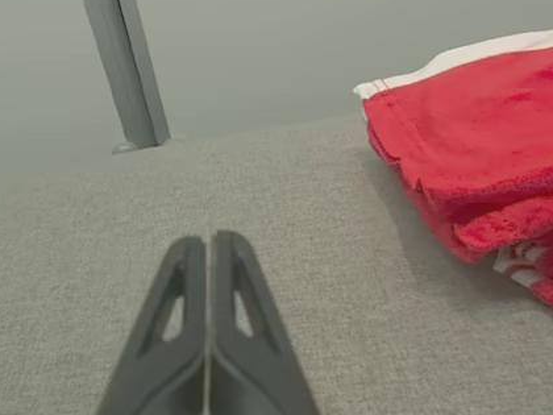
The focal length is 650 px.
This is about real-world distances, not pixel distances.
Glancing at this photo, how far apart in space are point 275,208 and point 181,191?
6.7 cm

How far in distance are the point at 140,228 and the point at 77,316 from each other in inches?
2.95

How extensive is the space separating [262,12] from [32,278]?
0.476m

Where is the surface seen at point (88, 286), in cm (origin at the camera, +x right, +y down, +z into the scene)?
(-9.0, 3.8, 30.4)

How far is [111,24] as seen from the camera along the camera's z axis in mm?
722

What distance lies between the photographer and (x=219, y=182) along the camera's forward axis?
38.7 centimetres

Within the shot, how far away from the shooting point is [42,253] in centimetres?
33.8

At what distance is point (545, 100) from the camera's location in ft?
0.973

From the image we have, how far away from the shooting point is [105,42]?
73.3 cm

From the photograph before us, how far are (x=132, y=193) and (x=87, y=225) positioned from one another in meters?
0.042

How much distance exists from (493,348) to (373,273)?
0.060 metres

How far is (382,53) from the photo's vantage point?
740 mm

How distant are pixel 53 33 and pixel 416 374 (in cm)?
62.9

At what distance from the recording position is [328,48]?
73.4cm

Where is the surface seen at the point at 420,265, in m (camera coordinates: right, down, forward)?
(0.060, 0.024, 0.287)

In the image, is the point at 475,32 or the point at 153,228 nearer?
the point at 153,228

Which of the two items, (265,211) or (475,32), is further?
(475,32)

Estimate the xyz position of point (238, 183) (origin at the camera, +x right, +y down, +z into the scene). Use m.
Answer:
(-0.023, -0.014, 0.380)

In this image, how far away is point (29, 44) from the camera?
72.4cm

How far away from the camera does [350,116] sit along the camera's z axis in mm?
460
